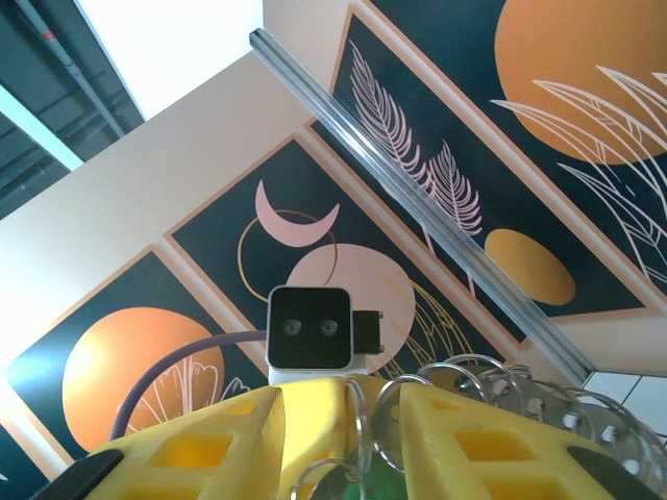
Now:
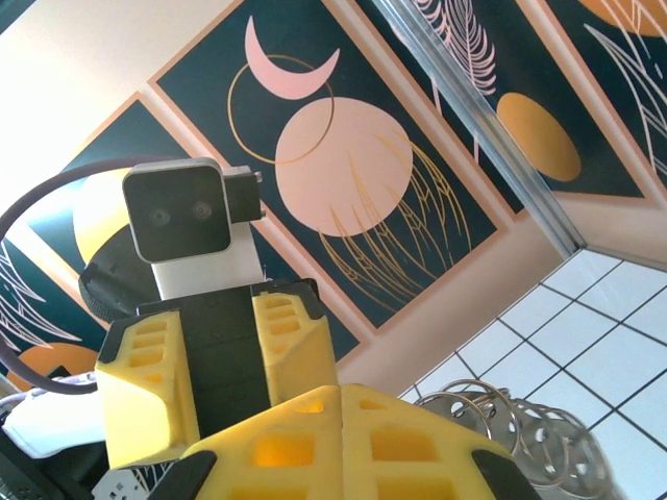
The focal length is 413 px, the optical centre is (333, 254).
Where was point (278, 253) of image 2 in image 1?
hidden
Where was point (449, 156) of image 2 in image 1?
[448, 292]
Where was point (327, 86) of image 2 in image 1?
[330, 235]
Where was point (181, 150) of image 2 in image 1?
[191, 297]
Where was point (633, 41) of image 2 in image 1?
[602, 170]
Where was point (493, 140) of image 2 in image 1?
[486, 274]
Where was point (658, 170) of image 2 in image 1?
[652, 277]
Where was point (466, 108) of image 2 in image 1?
[457, 248]
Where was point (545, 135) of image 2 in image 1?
[535, 263]
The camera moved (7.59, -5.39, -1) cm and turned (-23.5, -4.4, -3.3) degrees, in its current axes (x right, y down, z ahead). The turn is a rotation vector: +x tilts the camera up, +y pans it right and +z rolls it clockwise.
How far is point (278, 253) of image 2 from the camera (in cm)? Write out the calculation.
Match in image 1: hidden, so can't triangulate
Estimated depth ≈ 78.3 cm
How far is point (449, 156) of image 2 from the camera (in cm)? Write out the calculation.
Match in image 1: (448, 292)
Lens distortion: small
Without the rotation = (448, 292) rotated by (23.5, 4.4, 3.3) degrees = (492, 125)
Parallax in x = 492 - 449 = 43 px
Pixels from centre = 492 - 333 = 159 px
Depth = (focal length * move right - pixels from centre * move ahead) / parallax = (413 * 7.59 - 159 * (-1)) / 43 = (3134.67 - (-159)) / 43 = 3293.67 / 43 = 76.6 cm
